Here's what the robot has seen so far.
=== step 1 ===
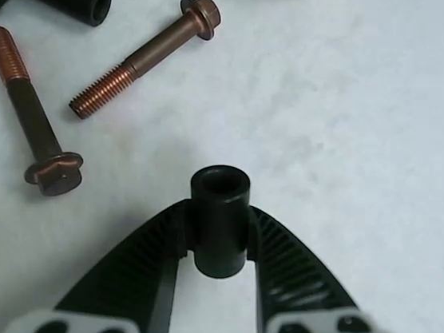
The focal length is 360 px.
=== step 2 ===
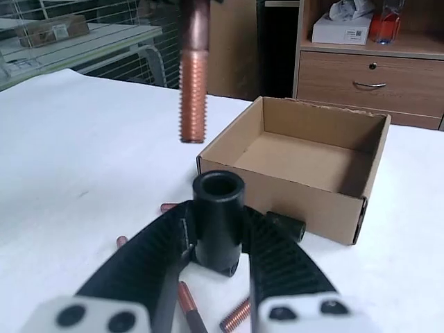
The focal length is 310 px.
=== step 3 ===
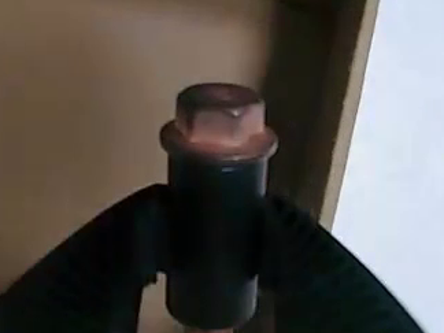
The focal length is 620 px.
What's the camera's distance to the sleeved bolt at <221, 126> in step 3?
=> approx. 116 mm
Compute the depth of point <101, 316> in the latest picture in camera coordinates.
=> approx. 95 mm
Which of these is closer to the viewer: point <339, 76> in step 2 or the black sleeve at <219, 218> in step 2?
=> the black sleeve at <219, 218> in step 2
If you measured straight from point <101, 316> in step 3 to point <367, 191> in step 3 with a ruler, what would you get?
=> approx. 144 mm
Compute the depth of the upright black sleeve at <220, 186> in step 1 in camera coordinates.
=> approx. 127 mm
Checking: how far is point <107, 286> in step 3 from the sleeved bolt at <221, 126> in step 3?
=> approx. 35 mm
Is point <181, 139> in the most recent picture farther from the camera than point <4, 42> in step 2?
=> no
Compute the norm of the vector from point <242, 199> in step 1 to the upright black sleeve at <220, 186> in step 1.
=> approx. 14 mm
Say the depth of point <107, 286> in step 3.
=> approx. 102 mm
